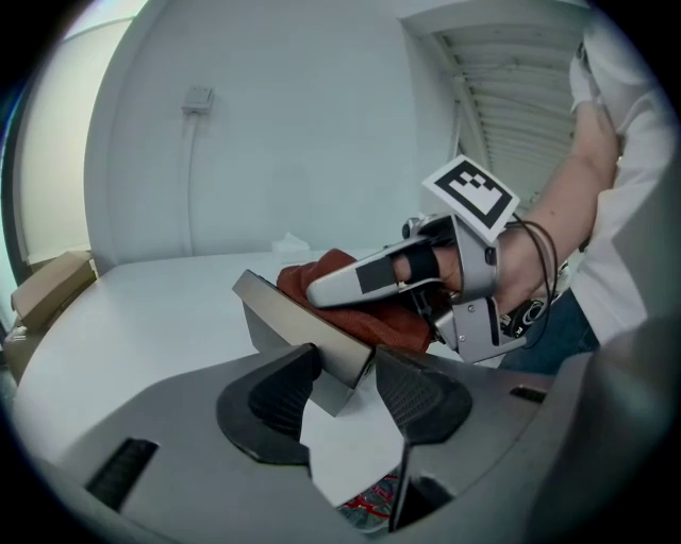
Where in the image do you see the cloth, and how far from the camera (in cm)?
(368,319), 13.1 cm

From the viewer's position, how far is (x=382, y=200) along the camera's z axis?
88.4 cm

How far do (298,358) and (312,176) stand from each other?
0.675 meters

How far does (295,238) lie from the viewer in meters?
0.467

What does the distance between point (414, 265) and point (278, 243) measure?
0.423 meters

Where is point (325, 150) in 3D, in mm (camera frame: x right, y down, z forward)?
(-71, -493, 564)

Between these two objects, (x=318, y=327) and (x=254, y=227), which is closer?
(x=318, y=327)

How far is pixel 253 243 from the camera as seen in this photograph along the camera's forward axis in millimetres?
552

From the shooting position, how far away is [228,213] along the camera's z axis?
45.9cm

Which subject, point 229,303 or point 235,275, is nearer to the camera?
point 229,303

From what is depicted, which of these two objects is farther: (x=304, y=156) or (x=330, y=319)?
(x=304, y=156)

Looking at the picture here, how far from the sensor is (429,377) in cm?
4.2

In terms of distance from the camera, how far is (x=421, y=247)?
121 millimetres

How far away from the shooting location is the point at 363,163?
0.700 meters

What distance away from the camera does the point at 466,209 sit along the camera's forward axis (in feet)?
0.340

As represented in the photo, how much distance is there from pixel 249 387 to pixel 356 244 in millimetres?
877

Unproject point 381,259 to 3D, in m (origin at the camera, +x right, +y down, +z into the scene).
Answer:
(0.030, -0.008, 0.123)

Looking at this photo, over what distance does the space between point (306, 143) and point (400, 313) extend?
26.39 inches
